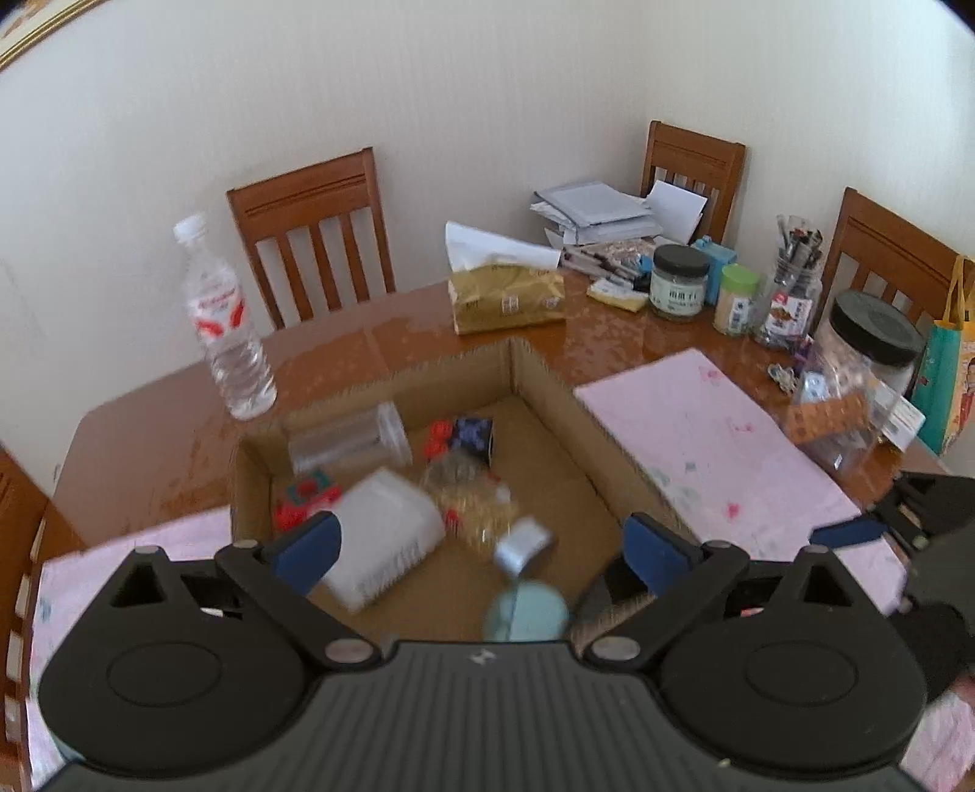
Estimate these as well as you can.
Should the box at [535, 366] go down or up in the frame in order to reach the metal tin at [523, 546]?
down
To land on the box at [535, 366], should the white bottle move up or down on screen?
up
